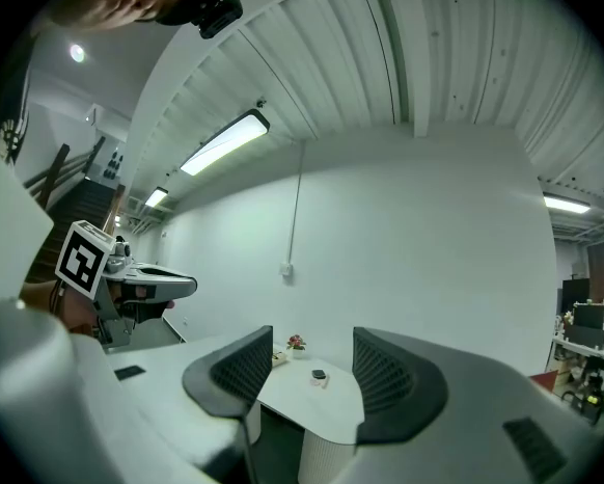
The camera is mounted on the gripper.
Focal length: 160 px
Give me the depth of the surface at 192,188.
2.6 metres
distance from camera to the compact at 318,374?
0.7 metres
So how far is the surface at 170,218 from the compact at 318,374?
4.2 metres
How distant is the surface at 192,188 from the surface at 225,310?
2.5 metres
